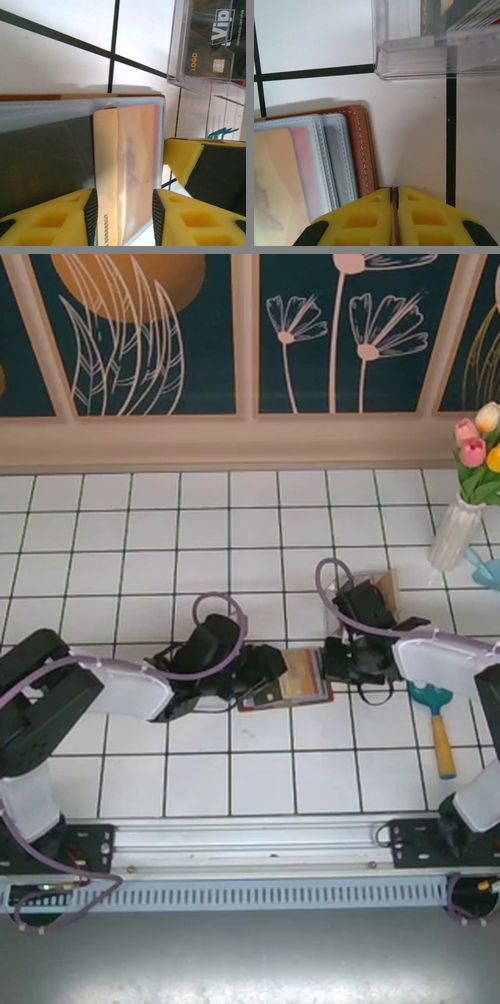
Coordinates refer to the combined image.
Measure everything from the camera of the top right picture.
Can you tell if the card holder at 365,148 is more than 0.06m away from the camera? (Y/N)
Y.
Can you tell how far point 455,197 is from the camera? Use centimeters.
Somewhere near 8.5cm.
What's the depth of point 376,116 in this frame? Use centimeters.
Estimated at 9.3cm.
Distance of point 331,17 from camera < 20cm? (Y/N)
Y.
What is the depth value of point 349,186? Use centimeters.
Depth: 9.2cm.
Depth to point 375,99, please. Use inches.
Its depth is about 3.6in.
